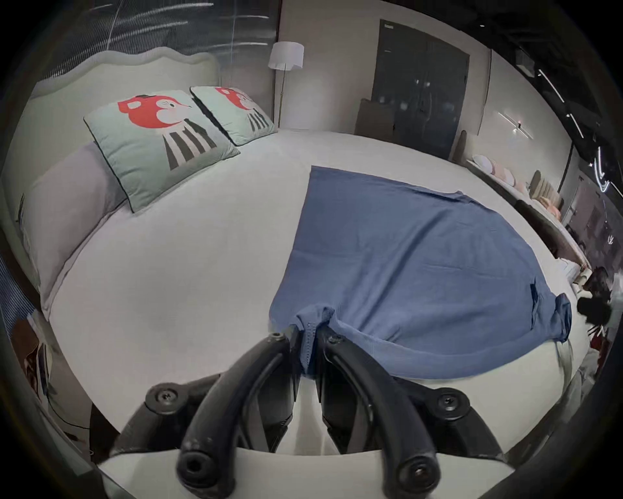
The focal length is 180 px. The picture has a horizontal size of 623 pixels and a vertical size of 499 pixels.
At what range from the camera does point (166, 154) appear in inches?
12.31

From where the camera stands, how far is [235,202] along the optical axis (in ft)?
1.03

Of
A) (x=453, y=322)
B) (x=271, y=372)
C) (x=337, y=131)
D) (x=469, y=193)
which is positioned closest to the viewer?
(x=271, y=372)

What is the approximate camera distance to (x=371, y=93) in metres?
1.87

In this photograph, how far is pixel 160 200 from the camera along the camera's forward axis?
316 millimetres

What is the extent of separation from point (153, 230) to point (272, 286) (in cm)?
25.0

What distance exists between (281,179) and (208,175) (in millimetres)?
203

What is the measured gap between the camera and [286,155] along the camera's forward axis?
549 millimetres

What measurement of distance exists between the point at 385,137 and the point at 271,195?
178.2cm

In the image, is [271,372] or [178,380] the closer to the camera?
[271,372]

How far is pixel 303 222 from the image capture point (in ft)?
0.91

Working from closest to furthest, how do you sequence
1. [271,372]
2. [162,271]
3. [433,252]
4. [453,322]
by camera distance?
[271,372]
[453,322]
[162,271]
[433,252]

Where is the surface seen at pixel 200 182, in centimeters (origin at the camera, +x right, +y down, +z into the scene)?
(-27.3, -16.2, 37.8)

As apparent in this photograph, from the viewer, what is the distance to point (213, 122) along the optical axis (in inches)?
24.84

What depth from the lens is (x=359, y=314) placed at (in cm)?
16.8

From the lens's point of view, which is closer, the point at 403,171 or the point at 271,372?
the point at 271,372

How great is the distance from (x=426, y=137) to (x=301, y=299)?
3194 millimetres

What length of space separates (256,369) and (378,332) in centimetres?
13.0

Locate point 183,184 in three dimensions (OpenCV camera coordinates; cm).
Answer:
(-31.9, -16.0, 36.9)

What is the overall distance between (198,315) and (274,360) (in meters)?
0.14

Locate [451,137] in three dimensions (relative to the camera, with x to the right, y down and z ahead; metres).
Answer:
(2.220, -1.770, 2.025)

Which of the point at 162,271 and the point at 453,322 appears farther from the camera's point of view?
the point at 162,271

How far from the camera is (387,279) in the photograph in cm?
20.5
